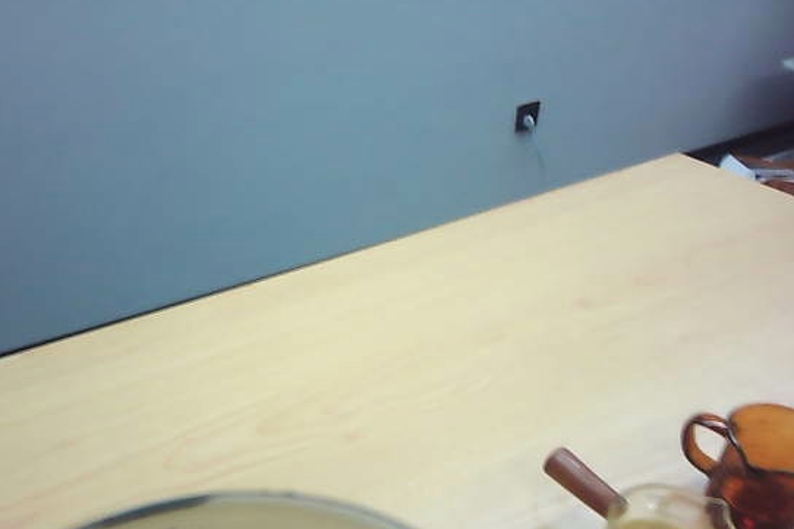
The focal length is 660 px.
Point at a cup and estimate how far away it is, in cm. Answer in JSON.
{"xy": [752, 475], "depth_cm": 35.1}
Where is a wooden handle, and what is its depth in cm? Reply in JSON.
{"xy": [563, 465], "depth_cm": 37.2}
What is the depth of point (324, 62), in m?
1.65
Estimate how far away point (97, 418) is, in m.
0.48
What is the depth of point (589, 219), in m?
0.70
